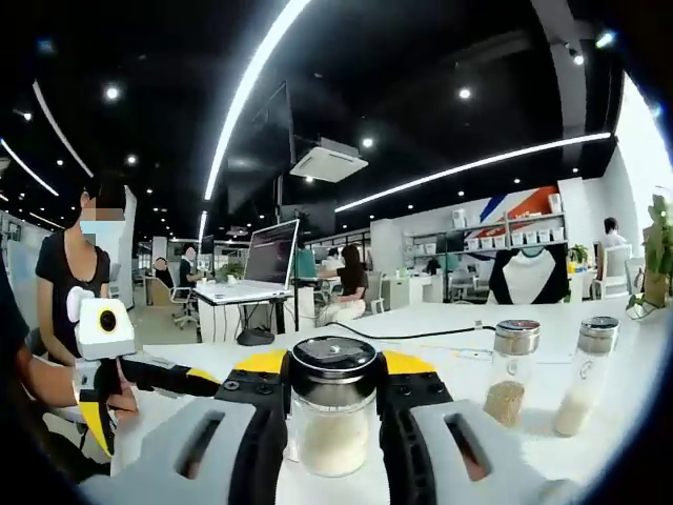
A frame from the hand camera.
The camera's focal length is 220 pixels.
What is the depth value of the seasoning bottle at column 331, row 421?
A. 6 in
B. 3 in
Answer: B.
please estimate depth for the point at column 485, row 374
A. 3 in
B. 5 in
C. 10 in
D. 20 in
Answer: C.
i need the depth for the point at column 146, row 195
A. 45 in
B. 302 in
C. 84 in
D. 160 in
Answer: D.
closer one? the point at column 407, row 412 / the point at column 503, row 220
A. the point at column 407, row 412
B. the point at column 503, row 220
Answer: A.
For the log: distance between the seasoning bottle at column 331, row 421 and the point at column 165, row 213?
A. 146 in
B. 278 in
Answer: B.
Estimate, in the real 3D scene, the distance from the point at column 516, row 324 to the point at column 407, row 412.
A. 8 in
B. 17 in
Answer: A.
